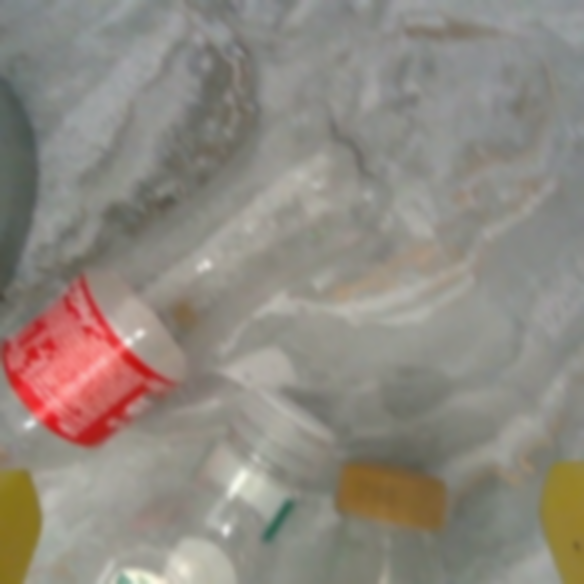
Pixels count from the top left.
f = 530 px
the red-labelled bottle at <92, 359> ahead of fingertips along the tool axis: 9.8 centimetres
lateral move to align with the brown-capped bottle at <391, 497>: right: 3.8 centimetres
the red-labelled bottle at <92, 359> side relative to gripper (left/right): left
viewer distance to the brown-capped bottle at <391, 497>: 19.0 centimetres
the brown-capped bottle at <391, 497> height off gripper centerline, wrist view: down: 7.6 centimetres
